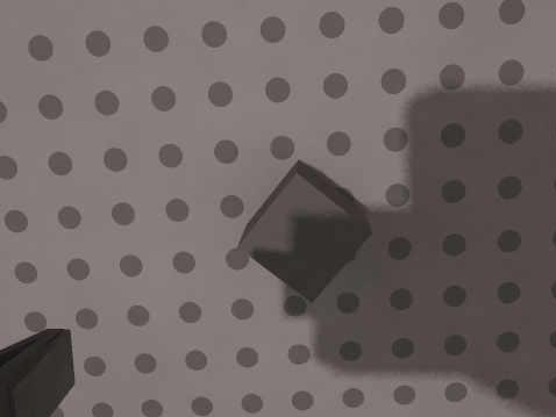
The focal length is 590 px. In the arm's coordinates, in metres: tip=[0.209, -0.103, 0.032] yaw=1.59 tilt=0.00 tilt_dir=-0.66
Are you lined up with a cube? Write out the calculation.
Cube: at (305, 231)
Spot straight below the gripper: (337, 221)
Error right in the image ≈ -0.011 m
Error up in the image ≈ -0.004 m
Image right, in the arm's axes = (cos(yaw), sin(yaw)) = (cos(1.59), sin(1.59)) = (-0.019, 1.000)
Image up, in the arm's axes = (-sin(yaw), cos(yaw)) = (-1.000, -0.019)
Move = error right × image right + error up × image up = -0.011 × (-0.019, 1.000) + (-0.004) × (-1.000, -0.019) = (0.004, -0.011) m
New position = tip + move = (0.209, -0.103) + (0.004, -0.011) = (0.213, -0.114) m
Distance to move = √(0.004² + (-0.011)²) = 0.012 m
Lined up (within 0.02 m)? 0.012 < 0.02, so yes
